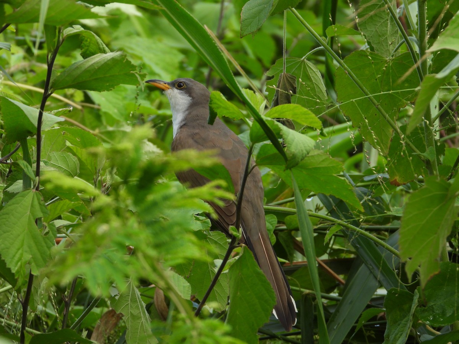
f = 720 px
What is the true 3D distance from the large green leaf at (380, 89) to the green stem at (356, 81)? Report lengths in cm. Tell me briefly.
Straight line: 5.9cm.
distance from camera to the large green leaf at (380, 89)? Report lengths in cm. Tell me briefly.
Approximately 65.2cm.
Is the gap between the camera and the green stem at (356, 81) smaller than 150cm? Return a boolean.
true
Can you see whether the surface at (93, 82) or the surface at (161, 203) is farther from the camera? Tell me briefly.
Farther: the surface at (93, 82)
